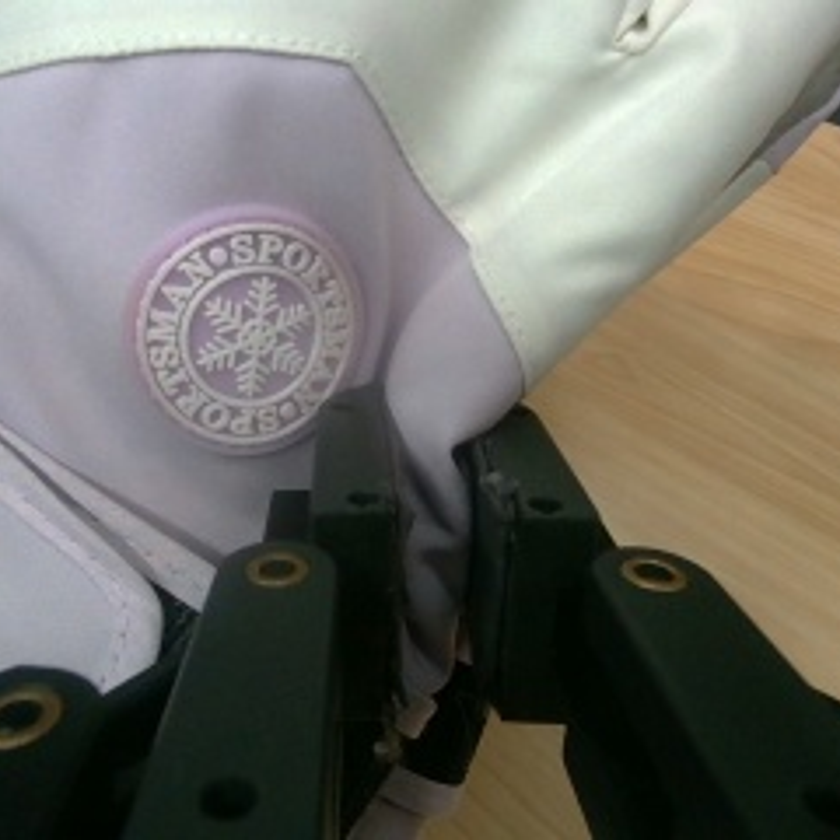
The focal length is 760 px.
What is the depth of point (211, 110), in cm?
8.4
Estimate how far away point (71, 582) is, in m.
0.083
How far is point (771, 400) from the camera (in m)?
0.290
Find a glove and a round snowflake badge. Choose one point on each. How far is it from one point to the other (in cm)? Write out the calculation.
Glove: at (481, 106), depth ≈ 9.1 cm
Round snowflake badge: at (250, 330), depth ≈ 9.2 cm
Gap in the image plane ≈ 3.9 cm
Depth gap = 9.2 − 9.1 = 0.1 cm
Distance = √(gap in the image plane² + depth gap²) = √(3.9² + 0.1²) = 3.9 cm
